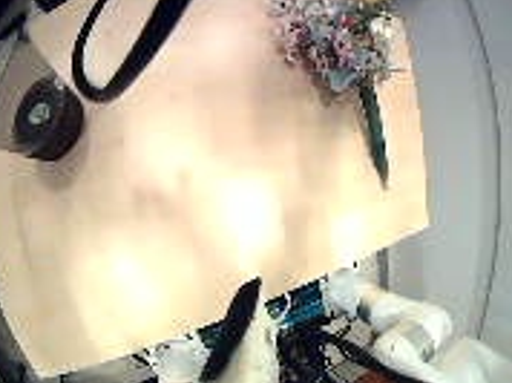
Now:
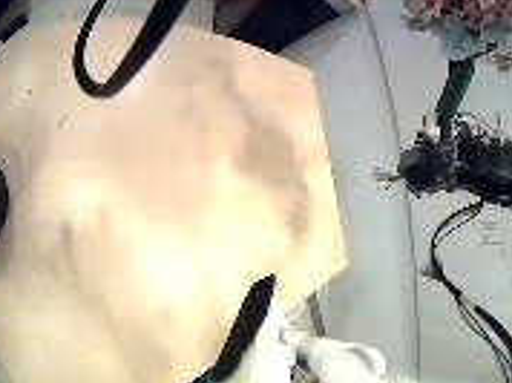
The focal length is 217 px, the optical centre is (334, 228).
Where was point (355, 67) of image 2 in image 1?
[445, 22]
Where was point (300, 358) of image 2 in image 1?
[361, 311]
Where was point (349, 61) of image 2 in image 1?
[439, 16]
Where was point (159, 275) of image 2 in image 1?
[236, 196]
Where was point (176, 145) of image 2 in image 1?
[263, 76]
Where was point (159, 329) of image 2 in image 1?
[227, 250]
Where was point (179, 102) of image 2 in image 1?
[265, 37]
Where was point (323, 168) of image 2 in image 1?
[412, 117]
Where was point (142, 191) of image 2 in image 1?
[226, 115]
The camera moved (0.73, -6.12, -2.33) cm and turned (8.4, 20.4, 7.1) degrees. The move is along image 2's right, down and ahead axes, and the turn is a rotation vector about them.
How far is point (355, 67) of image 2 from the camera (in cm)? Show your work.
Match in image 1: (445, 22)
Lens distortion: too large to triangulate
Depth ~ 102.8 cm
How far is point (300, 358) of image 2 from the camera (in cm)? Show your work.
Match in image 1: (361, 311)
Lens distortion: too large to triangulate
Depth ~ 47.8 cm
